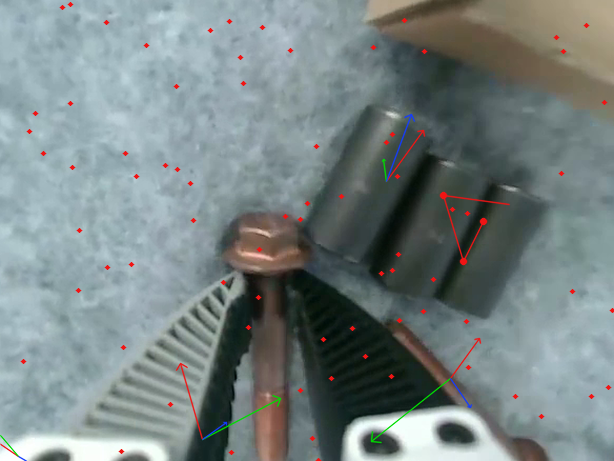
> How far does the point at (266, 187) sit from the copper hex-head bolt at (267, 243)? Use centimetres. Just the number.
1.7
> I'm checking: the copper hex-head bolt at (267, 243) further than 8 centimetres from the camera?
Yep
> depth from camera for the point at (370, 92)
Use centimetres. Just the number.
11.7
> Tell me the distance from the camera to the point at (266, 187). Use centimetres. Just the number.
12.0
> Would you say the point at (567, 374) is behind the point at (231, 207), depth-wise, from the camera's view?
Yep
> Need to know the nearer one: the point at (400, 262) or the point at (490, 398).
point at (400, 262)
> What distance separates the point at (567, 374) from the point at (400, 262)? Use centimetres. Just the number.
7.6
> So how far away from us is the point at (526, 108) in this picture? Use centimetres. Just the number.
12.4
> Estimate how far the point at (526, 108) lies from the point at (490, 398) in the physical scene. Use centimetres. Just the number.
8.7
